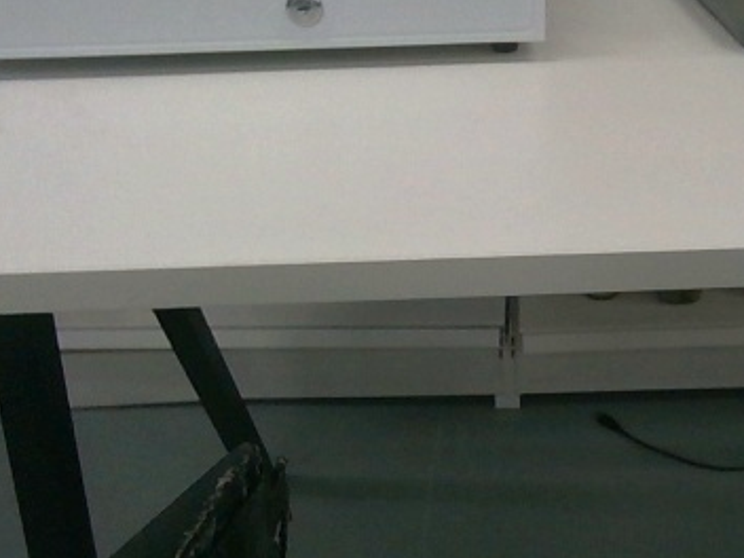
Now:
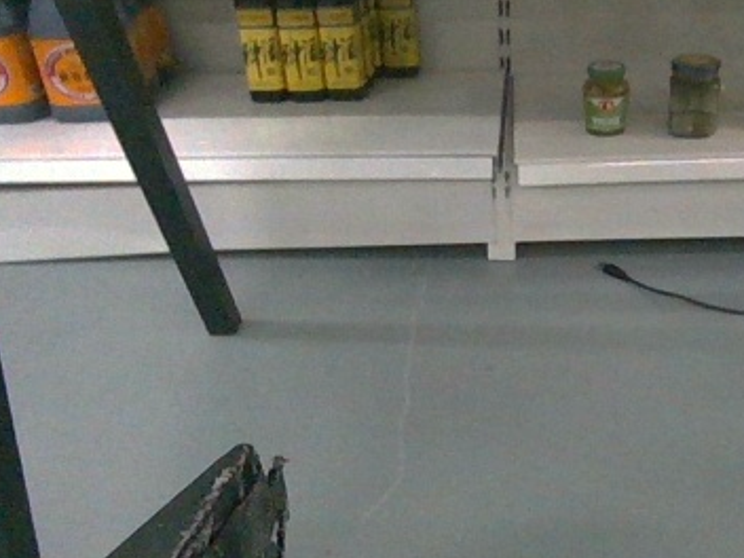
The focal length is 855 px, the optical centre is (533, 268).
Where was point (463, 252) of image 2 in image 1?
[474, 402]
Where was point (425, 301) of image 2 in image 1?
[440, 454]
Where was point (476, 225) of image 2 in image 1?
[485, 379]
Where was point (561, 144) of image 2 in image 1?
[561, 309]
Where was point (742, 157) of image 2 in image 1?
[724, 326]
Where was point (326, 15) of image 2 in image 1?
hidden
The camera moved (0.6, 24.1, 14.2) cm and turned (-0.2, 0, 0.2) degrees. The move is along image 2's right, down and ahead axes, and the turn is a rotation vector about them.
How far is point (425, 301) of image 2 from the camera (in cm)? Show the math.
Match in image 1: (440, 454)
Lens distortion: small
Corrected for the turn = (440, 454) rotated by (0.2, 0, -0.2) degrees = (441, 451)
Disparity in y = 451 − 301 = 150 px
Pixels from centre = 451 − 268 = 183 px
Depth = (focal length × move down − pixels from centre × move ahead) / disparity = (855 × 24.1 − 183 × 14.2) / 150 = (20605.5 − 2598.6) / 150 = 18006.9 / 150 = 120.0 cm
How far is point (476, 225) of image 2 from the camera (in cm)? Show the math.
Match in image 1: (485, 379)
Lens distortion: small
Corrected for the turn = (485, 379) rotated by (0.2, 0, -0.2) degrees = (485, 376)
Disparity in y = 376 − 225 = 151 px
Pixels from centre = 376 − 268 = 108 px
Depth = (focal length × move down − pixels from centre × move ahead) / disparity = (855 × 24.1 − 108 × 14.2) / 151 = (20605.5 − 1533.6) / 151 = 19071.9 / 151 = 126.3 cm
